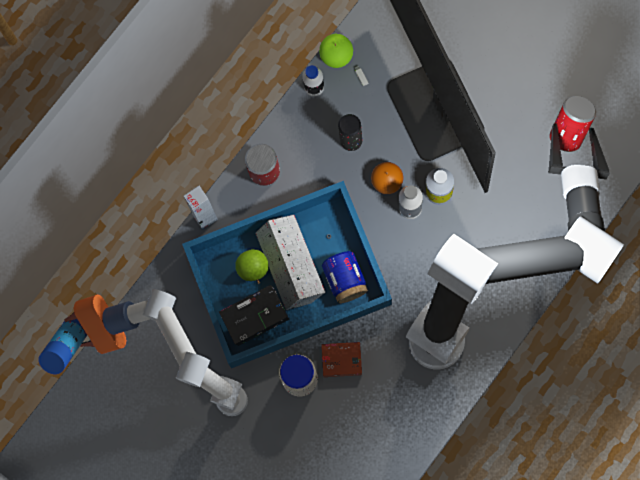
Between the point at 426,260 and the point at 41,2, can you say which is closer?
the point at 426,260

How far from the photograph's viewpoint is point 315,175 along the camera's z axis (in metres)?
3.984

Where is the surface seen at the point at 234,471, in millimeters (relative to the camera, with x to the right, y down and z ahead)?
(-195, 527, 3837)

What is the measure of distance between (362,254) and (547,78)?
61.3 cm

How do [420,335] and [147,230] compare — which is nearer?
[420,335]

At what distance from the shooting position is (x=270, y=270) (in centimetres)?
389.7

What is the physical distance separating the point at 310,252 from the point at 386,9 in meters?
0.627

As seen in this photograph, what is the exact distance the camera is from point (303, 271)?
12.630 feet

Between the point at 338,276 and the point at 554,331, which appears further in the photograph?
the point at 554,331

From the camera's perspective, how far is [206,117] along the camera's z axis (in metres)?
4.674

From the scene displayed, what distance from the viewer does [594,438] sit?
174.25 inches

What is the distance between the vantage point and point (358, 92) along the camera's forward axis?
4.025 metres

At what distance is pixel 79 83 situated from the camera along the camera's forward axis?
152.63 inches

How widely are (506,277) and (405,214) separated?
57.3 cm

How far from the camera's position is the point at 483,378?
385.8 centimetres

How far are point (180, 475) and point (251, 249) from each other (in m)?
0.549

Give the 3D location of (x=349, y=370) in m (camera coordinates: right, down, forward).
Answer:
(0.067, 0.298, 3.847)
